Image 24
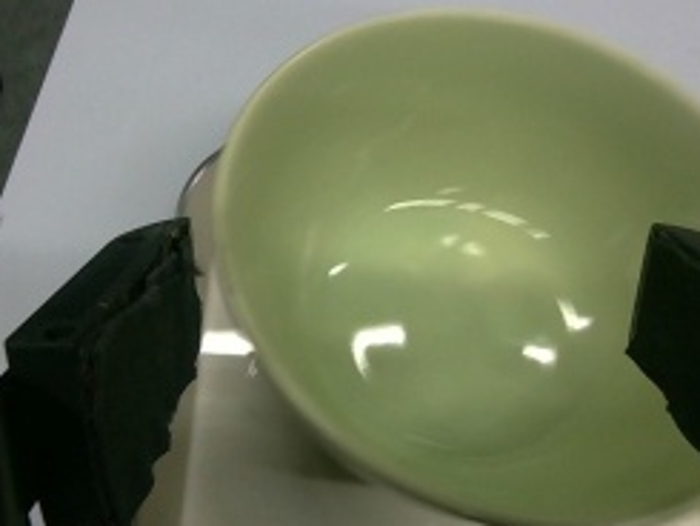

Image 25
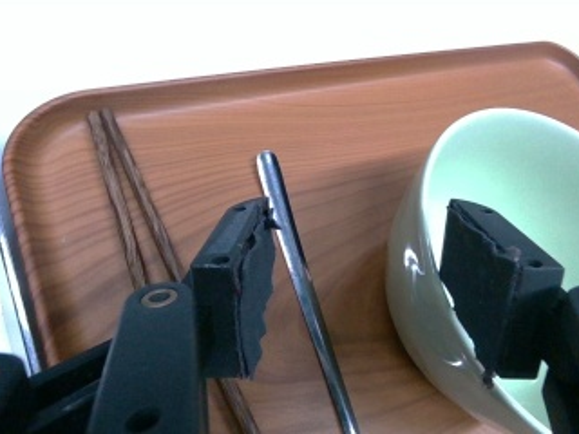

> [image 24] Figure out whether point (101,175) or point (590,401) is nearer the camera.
The nearer one is point (590,401).
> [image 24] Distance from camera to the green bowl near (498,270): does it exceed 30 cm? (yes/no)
No
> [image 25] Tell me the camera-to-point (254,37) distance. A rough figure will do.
22 cm.
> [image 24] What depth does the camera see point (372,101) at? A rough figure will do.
I'd say 16 cm.
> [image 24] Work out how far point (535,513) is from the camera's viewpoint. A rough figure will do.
Close to 10 cm.
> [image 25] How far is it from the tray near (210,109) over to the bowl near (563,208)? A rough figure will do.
Around 17 cm, point to point.
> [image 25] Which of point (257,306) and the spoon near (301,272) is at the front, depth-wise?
Going with point (257,306).
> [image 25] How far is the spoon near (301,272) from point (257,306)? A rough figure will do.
I'd say 7 cm.
